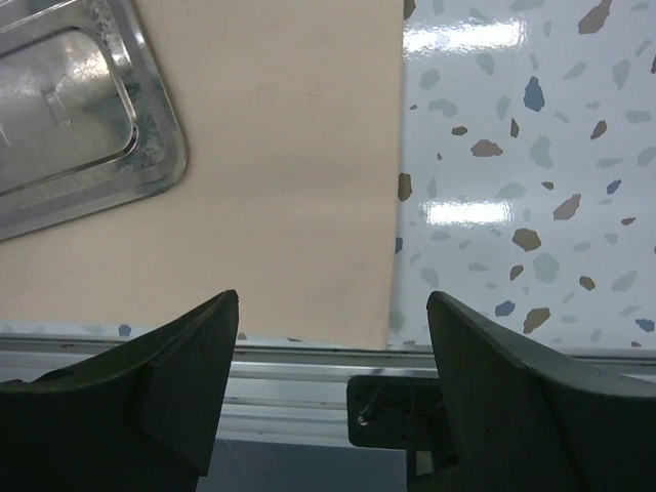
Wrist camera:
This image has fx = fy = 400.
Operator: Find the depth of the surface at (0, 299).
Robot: 36.9 cm
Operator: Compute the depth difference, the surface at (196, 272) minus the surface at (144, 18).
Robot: 5.9 cm
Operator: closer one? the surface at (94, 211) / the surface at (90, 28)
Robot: the surface at (90, 28)
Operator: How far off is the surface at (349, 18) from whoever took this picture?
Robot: 26.0 cm
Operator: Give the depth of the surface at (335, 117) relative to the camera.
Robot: 28.1 cm
